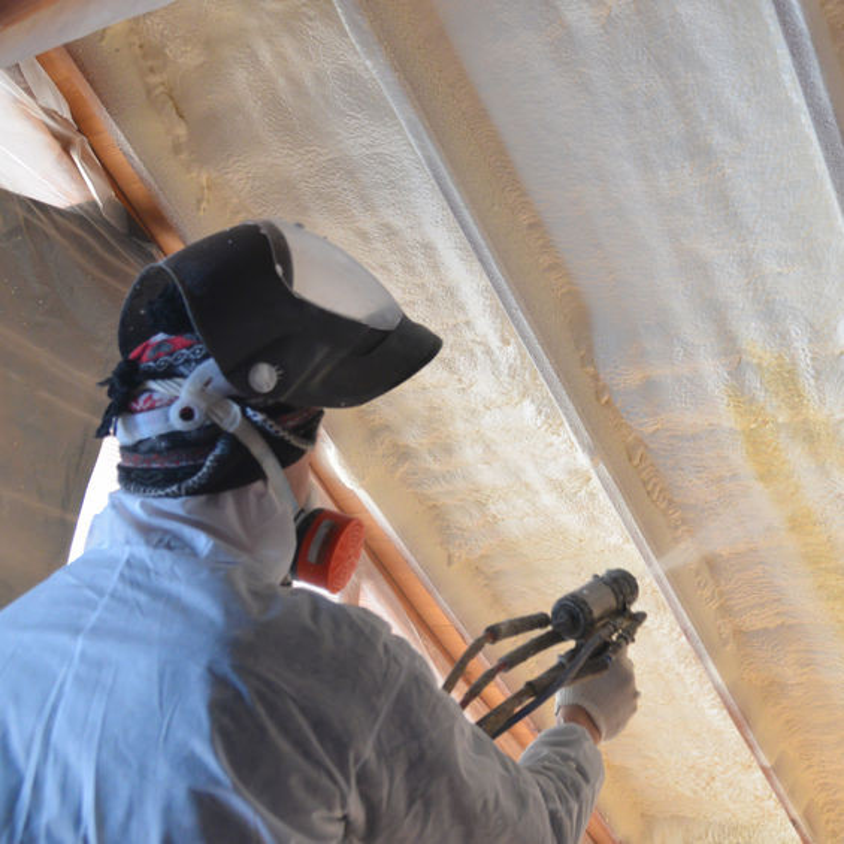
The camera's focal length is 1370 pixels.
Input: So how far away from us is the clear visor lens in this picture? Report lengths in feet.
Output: 4.4 ft
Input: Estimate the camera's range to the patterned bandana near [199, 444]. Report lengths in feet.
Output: 4.3 ft
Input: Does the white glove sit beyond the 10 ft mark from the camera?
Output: No
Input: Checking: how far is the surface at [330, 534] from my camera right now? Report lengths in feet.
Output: 4.7 ft
